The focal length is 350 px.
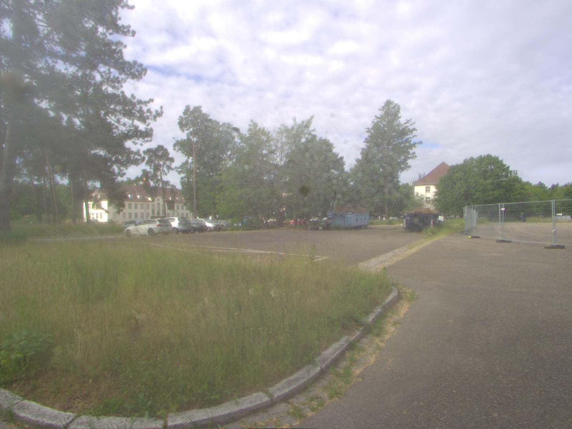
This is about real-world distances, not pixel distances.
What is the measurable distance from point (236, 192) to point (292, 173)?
6388mm

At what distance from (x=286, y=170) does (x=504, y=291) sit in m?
26.4

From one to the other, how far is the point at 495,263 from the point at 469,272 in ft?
7.44

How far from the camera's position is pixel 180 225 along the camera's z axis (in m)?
31.3

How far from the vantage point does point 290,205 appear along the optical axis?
31.9 m

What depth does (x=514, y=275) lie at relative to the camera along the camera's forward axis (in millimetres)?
8908

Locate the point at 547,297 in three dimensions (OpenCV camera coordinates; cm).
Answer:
(475, 146, 650)

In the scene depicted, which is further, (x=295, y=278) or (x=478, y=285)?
(x=478, y=285)

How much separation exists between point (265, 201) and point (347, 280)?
2932 centimetres

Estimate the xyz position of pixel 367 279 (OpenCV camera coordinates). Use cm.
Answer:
(166, 128, 720)

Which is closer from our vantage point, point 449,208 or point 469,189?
point 469,189

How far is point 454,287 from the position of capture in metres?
7.50

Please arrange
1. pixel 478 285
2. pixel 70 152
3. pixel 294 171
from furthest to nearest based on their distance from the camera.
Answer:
pixel 294 171
pixel 70 152
pixel 478 285

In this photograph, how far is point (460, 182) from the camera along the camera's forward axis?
6969 centimetres

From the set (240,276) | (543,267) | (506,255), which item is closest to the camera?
(240,276)

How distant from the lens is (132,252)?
6195mm

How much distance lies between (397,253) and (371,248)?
1.38 m

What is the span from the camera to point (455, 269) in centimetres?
997

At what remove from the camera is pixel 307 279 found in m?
6.62

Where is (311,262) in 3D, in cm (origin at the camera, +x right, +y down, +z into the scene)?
(53, 99, 747)

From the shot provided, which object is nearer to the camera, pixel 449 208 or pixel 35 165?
pixel 35 165

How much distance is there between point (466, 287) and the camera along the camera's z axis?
7.49 metres

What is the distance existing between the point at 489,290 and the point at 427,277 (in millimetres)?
1756
